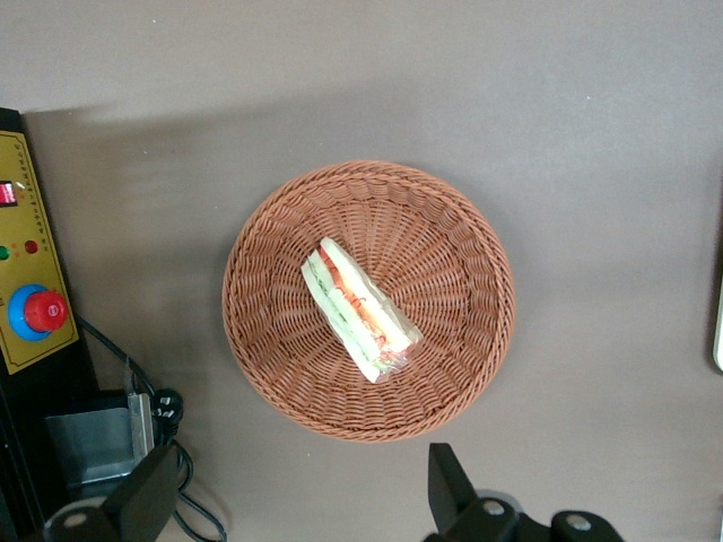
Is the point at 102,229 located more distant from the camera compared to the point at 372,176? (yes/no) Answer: Yes.
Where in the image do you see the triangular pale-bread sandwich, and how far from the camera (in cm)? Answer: 359,309, 40 cm
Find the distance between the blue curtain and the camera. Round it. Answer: There isn't a blue curtain in this view.
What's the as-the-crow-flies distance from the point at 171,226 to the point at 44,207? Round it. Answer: 15 cm.
